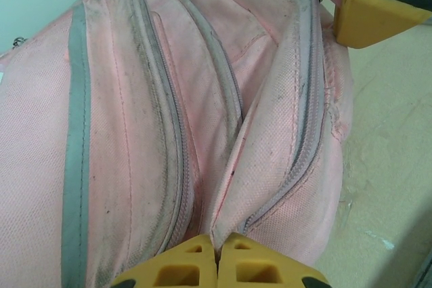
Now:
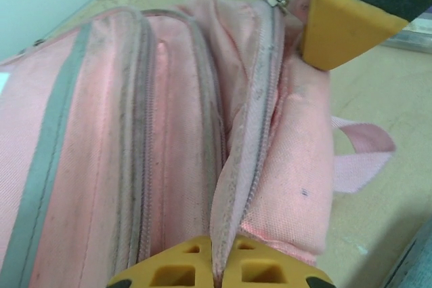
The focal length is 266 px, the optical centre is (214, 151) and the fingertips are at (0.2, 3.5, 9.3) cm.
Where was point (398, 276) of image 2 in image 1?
[431, 273]
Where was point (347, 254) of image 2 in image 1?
[371, 249]
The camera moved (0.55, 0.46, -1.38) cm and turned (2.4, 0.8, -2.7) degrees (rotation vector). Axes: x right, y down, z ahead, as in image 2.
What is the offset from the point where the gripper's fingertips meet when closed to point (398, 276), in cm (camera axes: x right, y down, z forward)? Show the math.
In image 1: (431, 273)
Lens distortion: small
With the camera's turn undone = (431, 273) rotated by (-2.4, -0.8, 2.7) degrees = (423, 295)
Disparity in x = 423 - 398 = 25 px
Pixels from centre = 423 - 214 = 209 px
Depth = (focal length × move right - pixels from centre × move ahead) / disparity = (266 × 0.55 - 209 × (-1.38)) / 25 = (146.3 - (-288.42)) / 25 = 434.72 / 25 = 17.4 cm
Right of the camera ≈ 12.2 cm
Down from the camera ≈ 8.2 cm
Offset = (right, down, depth) - fingertips = (12.2, 8.2, 17.4) - (0.2, 3.5, 9.3) = (12.0, 4.7, 8.1) cm
Would the fingertips close on that exact spot? no
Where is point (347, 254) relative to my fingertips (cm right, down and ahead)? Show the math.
In image 1: (371, 249)
Lens distortion: small
With the camera's turn undone = (371, 249) rotated by (-2.4, -0.8, 2.7) degrees = (364, 268)
Disparity in x = 364 - 347 = 17 px
Pixels from centre = 364 - 214 = 150 px
Depth = (focal length × move right - pixels from centre × move ahead) / disparity = (266 × 0.55 - 150 × (-1.38)) / 17 = (146.3 - (-207)) / 17 = 353.3 / 17 = 20.8 cm
Right of the camera = (x - centre x) × depth / focal length = (347 - 214) × 20.8 / 266 = 10.4 cm
Down from the camera = (y - centre y) × depth / focal length = (254 - 151) × 20.8 / 266 = 8.1 cm
Offset = (right, down, depth) - fingertips = (10.4, 8.1, 20.8) - (0.2, 3.5, 9.3) = (10.2, 4.6, 11.5) cm
Would the fingertips close on that exact spot? no
